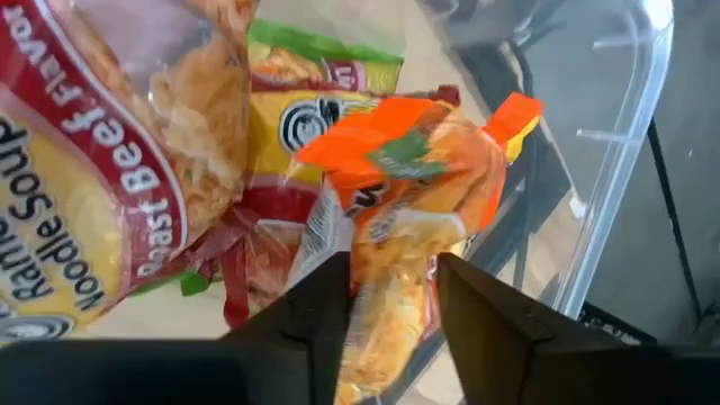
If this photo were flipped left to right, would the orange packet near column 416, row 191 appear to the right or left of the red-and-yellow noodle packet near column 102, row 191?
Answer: left
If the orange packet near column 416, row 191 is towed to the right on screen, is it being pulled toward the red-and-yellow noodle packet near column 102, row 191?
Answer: no
